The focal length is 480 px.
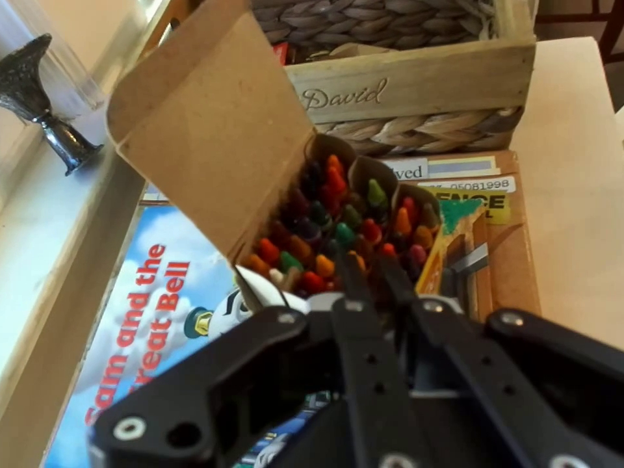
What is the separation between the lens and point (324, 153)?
0.211 metres

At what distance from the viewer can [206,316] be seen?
0.310 meters

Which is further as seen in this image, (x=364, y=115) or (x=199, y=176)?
(x=364, y=115)

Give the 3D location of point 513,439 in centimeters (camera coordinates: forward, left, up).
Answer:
(7.7, -3.1, -3.2)

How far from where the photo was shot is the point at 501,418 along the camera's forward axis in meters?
0.082

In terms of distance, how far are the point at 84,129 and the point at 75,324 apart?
181 mm

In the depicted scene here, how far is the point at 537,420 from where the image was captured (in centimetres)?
8.1

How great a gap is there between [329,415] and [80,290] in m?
0.333

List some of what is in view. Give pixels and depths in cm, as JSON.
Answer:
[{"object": "picture book", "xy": [143, 325], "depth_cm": 31.4}, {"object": "dark metal stand", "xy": [26, 98], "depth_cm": 34.8}, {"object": "wooden basket", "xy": [416, 74], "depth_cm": 31.3}]

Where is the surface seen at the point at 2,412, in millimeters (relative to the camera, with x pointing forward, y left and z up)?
(301, 205, -118)

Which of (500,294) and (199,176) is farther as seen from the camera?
(500,294)

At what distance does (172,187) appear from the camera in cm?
15.1

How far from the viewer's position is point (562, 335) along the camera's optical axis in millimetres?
119

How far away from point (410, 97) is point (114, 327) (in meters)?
0.255

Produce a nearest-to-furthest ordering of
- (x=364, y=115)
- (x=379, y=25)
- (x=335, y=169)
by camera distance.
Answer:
(x=335, y=169), (x=364, y=115), (x=379, y=25)

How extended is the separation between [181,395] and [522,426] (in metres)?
0.060

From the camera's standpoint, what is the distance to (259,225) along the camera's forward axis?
0.618 ft

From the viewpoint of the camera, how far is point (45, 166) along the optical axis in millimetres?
407
